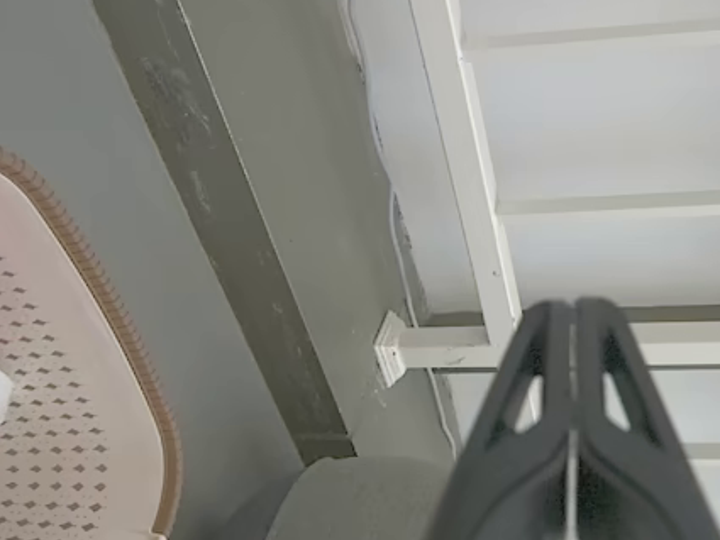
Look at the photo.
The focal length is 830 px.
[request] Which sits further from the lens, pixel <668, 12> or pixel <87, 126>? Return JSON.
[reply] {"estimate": "pixel <668, 12>"}
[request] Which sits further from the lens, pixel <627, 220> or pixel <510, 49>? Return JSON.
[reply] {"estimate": "pixel <627, 220>"}
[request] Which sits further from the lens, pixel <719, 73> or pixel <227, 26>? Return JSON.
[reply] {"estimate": "pixel <719, 73>"}
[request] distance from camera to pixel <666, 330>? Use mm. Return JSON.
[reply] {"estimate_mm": 968}
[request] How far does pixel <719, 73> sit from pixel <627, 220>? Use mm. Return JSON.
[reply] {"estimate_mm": 238}
